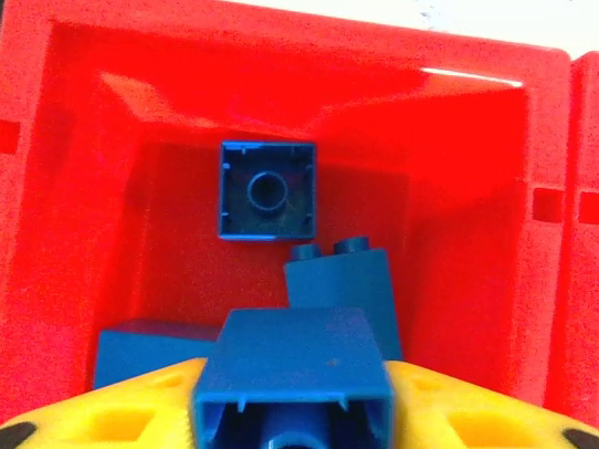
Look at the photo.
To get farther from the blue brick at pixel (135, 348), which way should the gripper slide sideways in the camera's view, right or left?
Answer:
Right.
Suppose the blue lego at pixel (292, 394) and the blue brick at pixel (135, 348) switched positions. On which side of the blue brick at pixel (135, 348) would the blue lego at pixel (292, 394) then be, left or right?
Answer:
Left.
